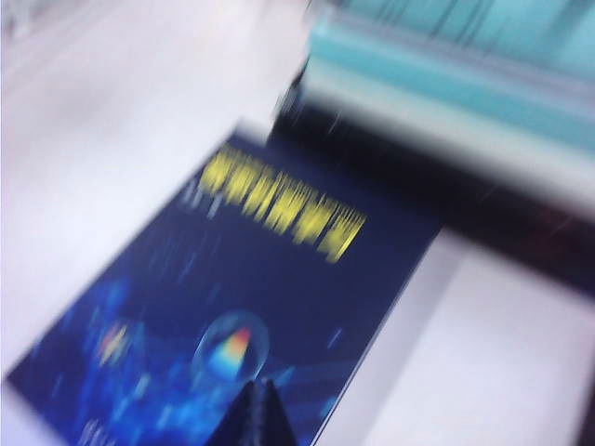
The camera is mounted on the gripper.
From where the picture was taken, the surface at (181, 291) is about 30.5 centimeters away.
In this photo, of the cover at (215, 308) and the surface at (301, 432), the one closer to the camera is the surface at (301, 432).
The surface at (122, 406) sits 27.1 centimeters from the camera.
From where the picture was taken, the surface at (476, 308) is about 29.7 centimeters away.
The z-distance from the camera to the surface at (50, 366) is 28.9 centimeters.
